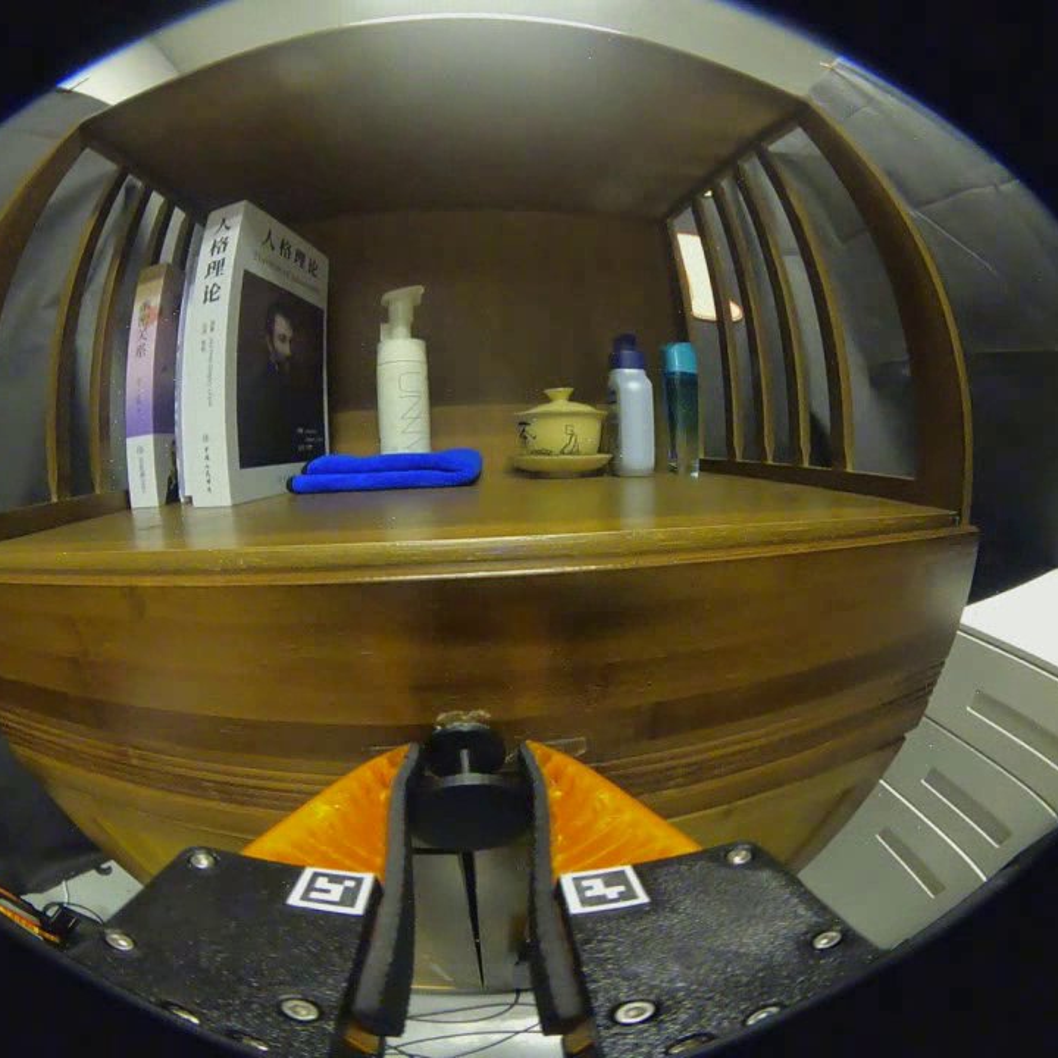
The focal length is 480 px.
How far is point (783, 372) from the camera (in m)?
0.305
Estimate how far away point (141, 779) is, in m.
0.157
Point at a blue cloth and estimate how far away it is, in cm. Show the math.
Pixel: (406, 468)
Endpoints: (296, 475), (481, 466)
Size in pixels = sqrt((481 - 296)^2 + (475 - 466)^2) = 185 px
Physical size: about 14.1 cm
Depth = focal length * physical size / size in pixels = 480 * 14.1 / 185 = 36.6 cm
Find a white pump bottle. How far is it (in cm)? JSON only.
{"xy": [400, 350], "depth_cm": 36.1}
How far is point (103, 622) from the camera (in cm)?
14.3
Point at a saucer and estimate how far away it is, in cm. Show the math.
Pixel: (544, 465)
Endpoints: (513, 465), (606, 463)
Size in pixels = sqrt((606 - 513)^2 + (465 - 463)^2) = 93 px
Physical size: about 7.7 cm
Depth = focal length * physical size / size in pixels = 480 * 7.7 / 93 = 39.7 cm
